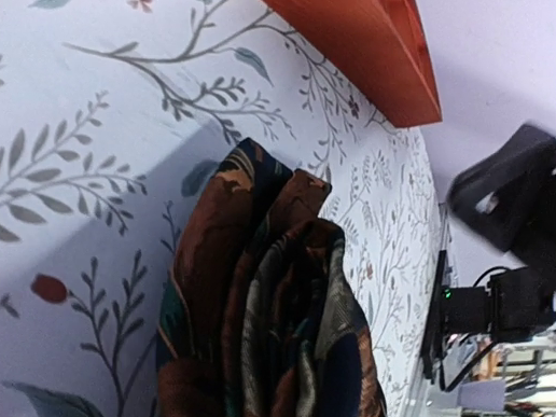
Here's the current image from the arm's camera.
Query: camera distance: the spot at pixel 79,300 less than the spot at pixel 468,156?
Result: yes
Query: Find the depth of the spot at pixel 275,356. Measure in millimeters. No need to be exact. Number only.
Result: 80
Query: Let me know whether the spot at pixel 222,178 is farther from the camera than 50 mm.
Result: yes
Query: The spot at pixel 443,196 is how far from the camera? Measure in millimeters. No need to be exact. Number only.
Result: 591
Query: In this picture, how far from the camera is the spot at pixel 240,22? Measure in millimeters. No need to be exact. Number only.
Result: 148
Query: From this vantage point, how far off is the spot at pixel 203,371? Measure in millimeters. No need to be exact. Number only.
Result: 75
